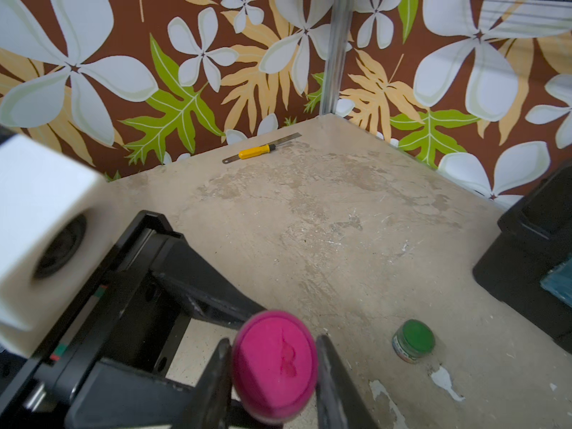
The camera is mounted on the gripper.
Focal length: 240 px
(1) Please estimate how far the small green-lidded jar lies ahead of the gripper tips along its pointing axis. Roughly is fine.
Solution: 11 centimeters
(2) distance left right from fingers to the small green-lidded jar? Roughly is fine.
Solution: right by 15 centimeters
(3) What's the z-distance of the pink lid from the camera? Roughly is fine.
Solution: 9 centimeters
